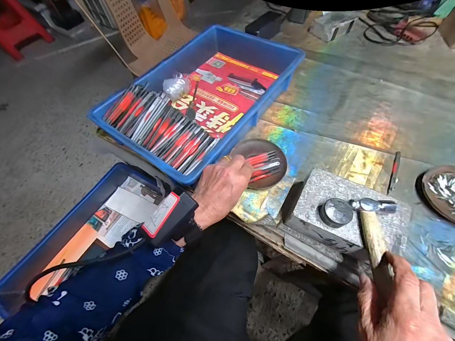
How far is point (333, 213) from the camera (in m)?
0.268
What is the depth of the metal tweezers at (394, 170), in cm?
37.9
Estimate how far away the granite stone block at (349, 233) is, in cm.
31.3
